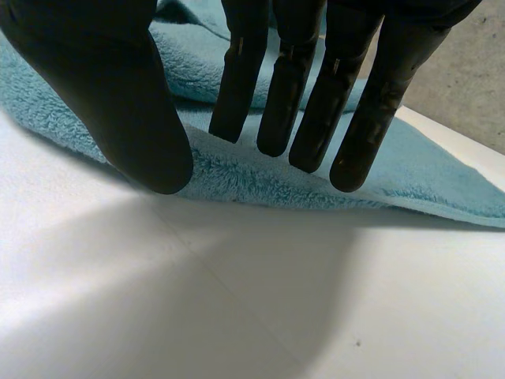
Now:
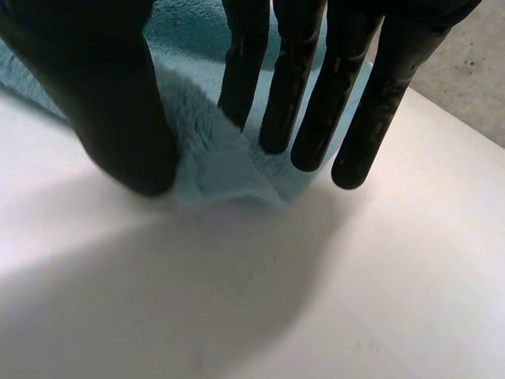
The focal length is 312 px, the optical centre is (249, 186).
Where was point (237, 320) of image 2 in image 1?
out of view
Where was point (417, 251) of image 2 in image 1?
out of view
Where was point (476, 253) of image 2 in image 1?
out of view
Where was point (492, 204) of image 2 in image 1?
out of view
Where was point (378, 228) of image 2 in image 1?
[491, 345]
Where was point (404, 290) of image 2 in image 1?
out of view
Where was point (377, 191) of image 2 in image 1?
[470, 283]
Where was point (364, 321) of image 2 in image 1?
out of view
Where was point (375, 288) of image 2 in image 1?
out of view
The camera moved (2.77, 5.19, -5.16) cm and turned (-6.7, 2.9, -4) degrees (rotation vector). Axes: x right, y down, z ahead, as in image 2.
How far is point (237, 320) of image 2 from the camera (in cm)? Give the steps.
Same point in image 1: out of view, so can't triangulate
Depth ≈ 18.1 cm
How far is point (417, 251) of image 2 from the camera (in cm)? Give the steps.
Same point in image 1: out of view, so can't triangulate
Depth ≈ 26.8 cm
